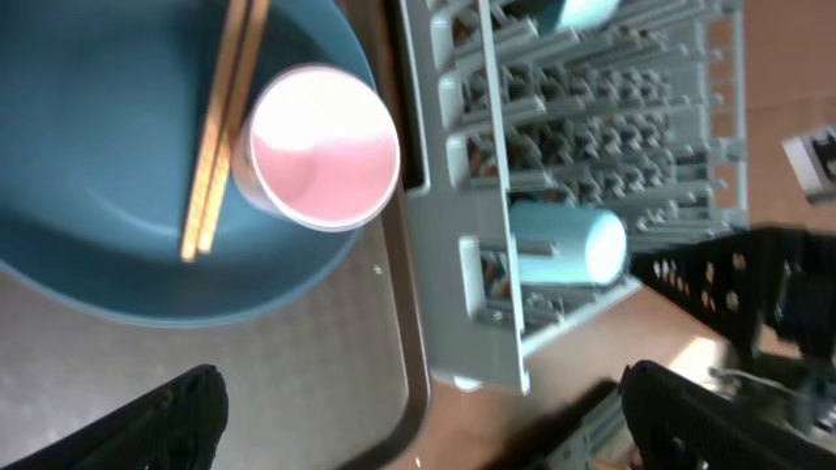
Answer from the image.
Along the gripper frame's vertical axis, how far is the pale pink cup at (318, 152) from where the gripper points? (Unit: cm)
=> 0.7 up
Does the pale pink cup at (318, 152) lie left or right of the jaws?
=> left
In the left-right direction, how far is the light blue cup at (584, 230) from the fingers? (Unit: cm)
=> 12.5 to the right
What is the depth value of the light blue cup at (584, 230)? (Unit: cm) Number only.
=> 32.2
what depth is the pale pink cup at (318, 152) at
(Unit: cm) Number only.
=> 24.9
